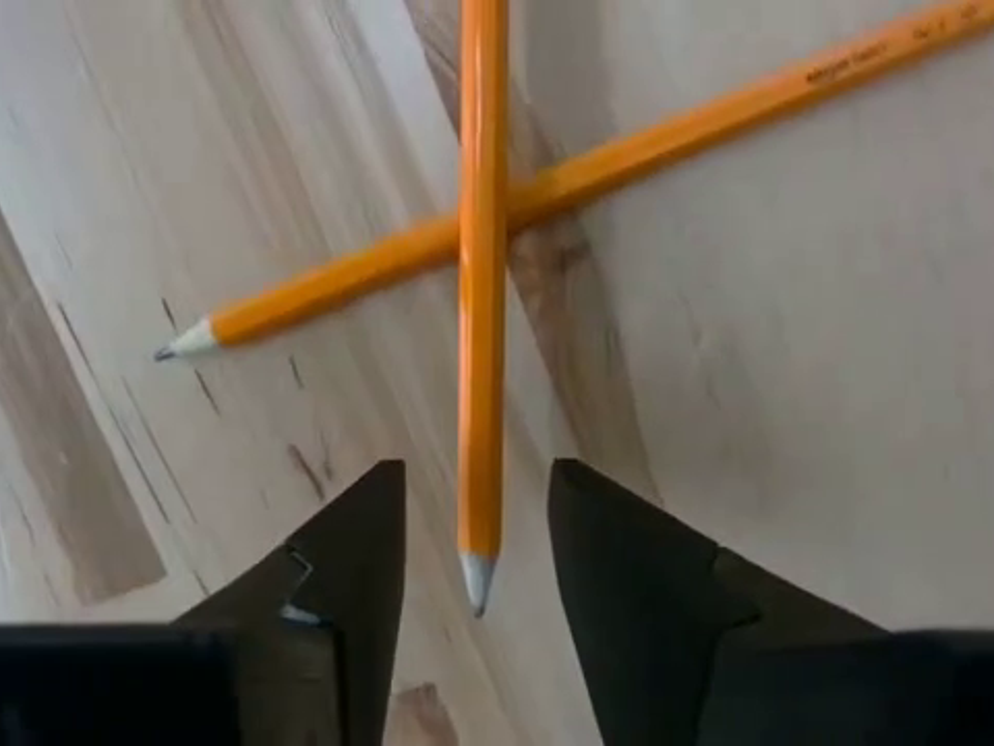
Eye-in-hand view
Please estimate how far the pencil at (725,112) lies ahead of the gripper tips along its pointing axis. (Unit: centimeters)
About 2.8 cm along the axis.
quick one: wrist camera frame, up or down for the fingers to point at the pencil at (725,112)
Direction: up.
